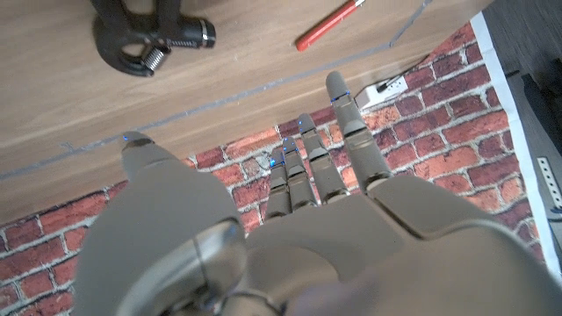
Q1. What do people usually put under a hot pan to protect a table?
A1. A trivet

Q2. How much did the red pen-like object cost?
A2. The photo doesn't show what it cost, so I can't tell.

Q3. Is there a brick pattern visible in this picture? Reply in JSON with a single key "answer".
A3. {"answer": "yes"}

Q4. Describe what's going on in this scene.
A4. A grey robotic hand with its fingers extended reaches toward a wooden surface. A black object with a metal spring and a slim red item lie on the wood, and a red brick pattern is visible behind the hand.

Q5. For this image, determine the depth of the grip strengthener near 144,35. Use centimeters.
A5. Depth: 17.3 centimeters.

